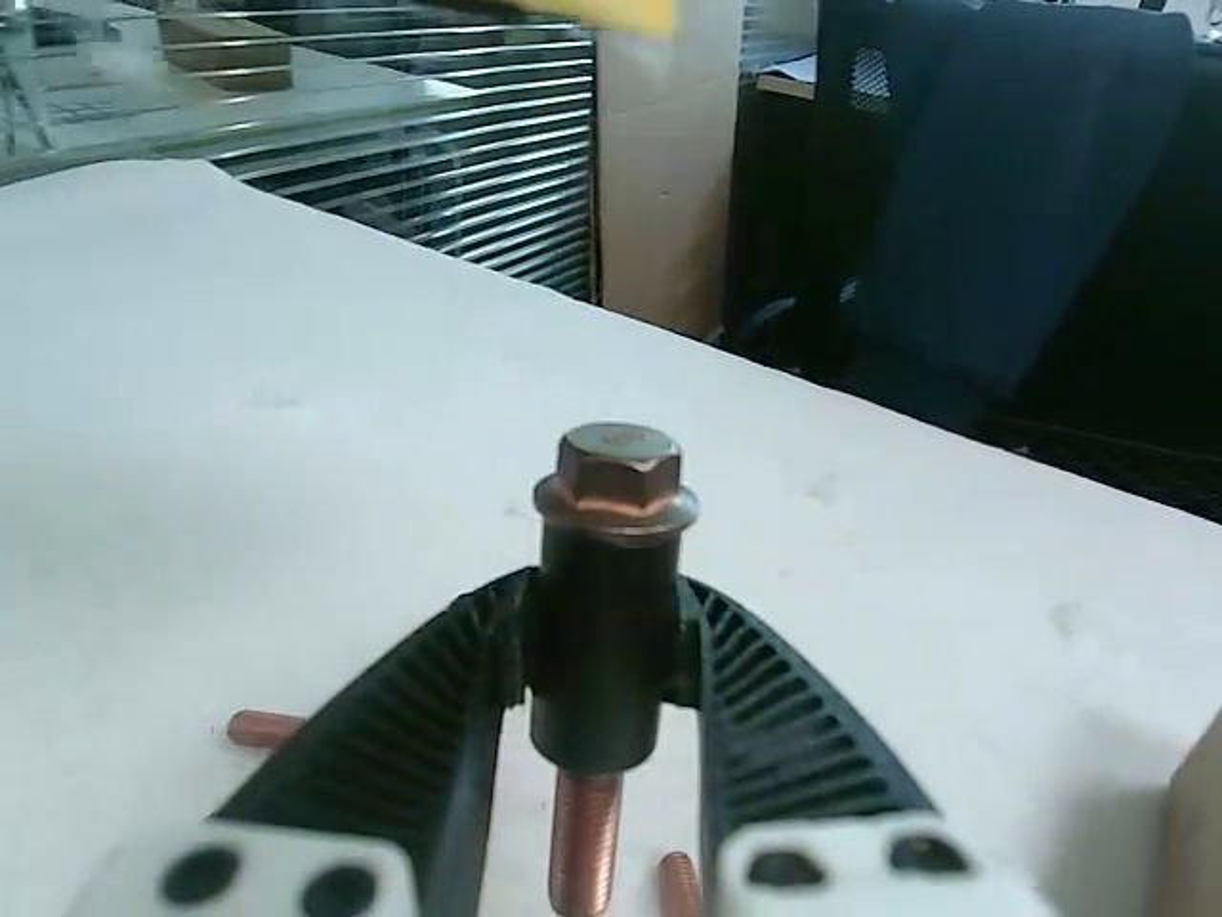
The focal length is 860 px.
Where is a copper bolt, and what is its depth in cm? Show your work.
Pixel: (583, 816)
Edge pixels: (553, 842), (615, 847)
Span in the image = sqrt((615 - 553)^2 + (847 - 842)^2) = 62 px
Real span: about 1.0 cm
Distance = focal length * real span / span in the image = 860 * 1.0 / 62 = 13.9 cm
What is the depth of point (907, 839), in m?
0.079
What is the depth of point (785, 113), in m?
1.545
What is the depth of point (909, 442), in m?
0.471
